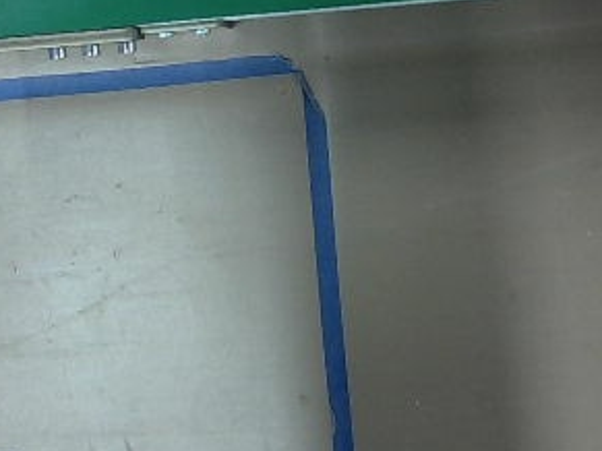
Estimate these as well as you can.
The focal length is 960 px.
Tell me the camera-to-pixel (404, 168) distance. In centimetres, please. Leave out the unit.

45.7

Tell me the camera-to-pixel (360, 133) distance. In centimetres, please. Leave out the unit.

45.3

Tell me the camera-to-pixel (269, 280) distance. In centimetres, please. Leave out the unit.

46.5

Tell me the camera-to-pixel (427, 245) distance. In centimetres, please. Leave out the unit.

46.4

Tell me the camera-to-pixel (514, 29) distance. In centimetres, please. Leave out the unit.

44.7

